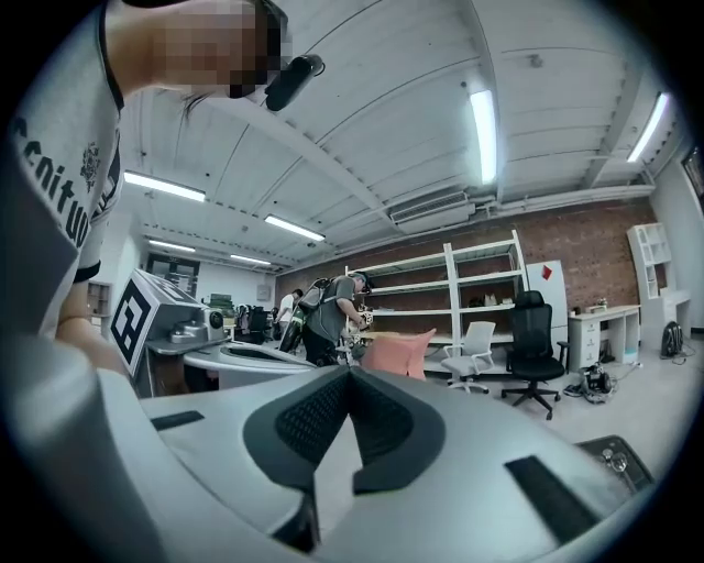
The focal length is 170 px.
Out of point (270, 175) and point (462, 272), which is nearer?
point (270, 175)

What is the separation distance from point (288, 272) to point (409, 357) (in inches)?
192.81

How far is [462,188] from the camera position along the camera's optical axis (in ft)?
6.511

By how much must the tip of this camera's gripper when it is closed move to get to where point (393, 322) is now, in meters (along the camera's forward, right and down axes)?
(2.891, 0.776, 0.728)

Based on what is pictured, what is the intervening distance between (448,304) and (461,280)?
63.7 cm

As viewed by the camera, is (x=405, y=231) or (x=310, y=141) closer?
(x=310, y=141)

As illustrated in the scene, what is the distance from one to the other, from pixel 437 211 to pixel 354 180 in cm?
133.3

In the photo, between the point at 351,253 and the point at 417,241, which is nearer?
the point at 417,241

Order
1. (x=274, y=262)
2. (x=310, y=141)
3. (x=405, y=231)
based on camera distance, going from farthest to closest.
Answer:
1. (x=274, y=262)
2. (x=405, y=231)
3. (x=310, y=141)

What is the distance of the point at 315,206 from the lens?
2620 mm

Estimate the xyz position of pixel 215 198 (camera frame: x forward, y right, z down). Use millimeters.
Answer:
(2073, -2216, -1337)

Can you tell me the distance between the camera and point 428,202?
2.238m

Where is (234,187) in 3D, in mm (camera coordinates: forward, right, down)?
(1940, -1709, -1367)

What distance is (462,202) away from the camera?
202.4cm

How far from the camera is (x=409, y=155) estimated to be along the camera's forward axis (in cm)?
161.3

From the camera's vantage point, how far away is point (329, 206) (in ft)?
8.619

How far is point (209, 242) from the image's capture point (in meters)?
3.483

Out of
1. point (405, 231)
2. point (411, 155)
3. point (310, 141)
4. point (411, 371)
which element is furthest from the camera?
point (405, 231)

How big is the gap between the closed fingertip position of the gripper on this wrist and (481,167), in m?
2.185

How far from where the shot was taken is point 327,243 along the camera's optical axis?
401.8 centimetres

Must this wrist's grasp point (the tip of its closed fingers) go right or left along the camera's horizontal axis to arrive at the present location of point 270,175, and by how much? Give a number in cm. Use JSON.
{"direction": "left", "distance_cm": 107.1}

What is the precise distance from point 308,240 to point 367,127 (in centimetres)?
292.9

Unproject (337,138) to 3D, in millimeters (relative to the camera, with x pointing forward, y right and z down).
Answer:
(1415, -155, -1493)

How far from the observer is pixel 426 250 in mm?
2897

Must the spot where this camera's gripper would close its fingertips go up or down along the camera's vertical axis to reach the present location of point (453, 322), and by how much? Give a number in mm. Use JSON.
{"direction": "down", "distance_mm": 492}

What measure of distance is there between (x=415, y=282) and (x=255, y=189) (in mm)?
3037

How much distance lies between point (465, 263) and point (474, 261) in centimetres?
14.8
